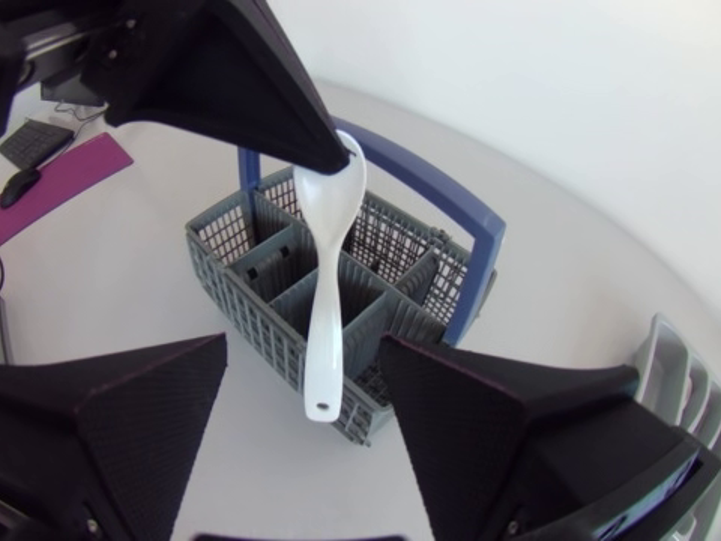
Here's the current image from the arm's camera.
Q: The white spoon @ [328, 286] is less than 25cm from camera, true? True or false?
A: True
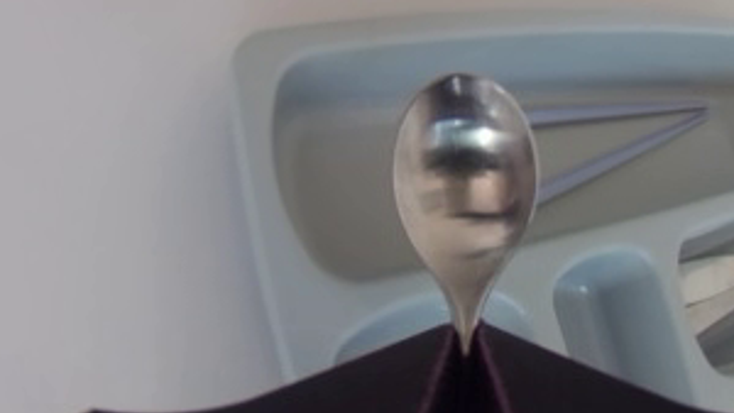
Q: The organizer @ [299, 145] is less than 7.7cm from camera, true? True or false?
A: False
